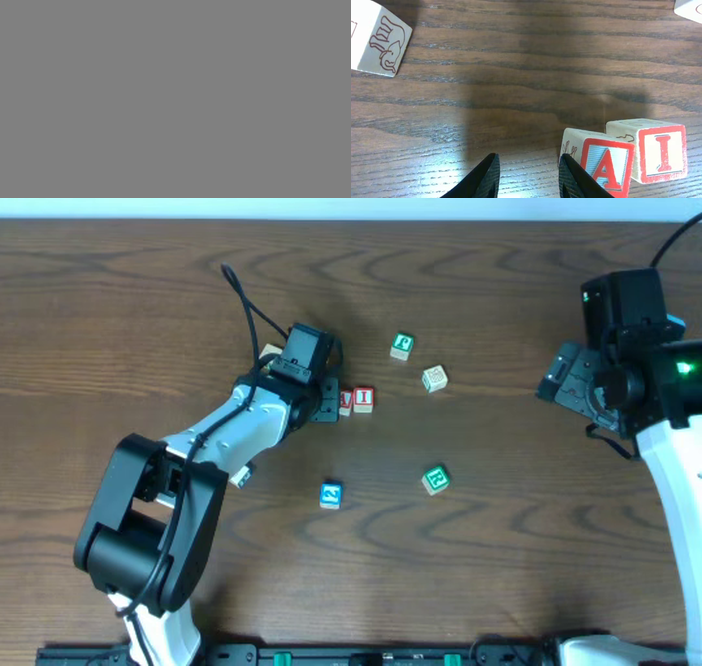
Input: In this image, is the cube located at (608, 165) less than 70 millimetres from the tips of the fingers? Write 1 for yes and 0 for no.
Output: 1
